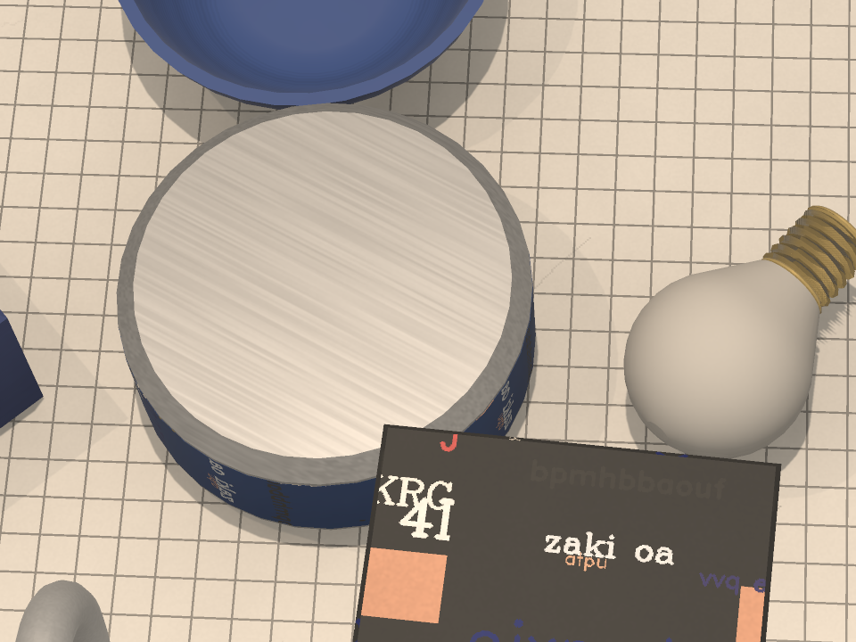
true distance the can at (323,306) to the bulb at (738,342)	0.084m.
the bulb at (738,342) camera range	0.598m.
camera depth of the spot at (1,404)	0.631m.
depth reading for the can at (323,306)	0.610m.
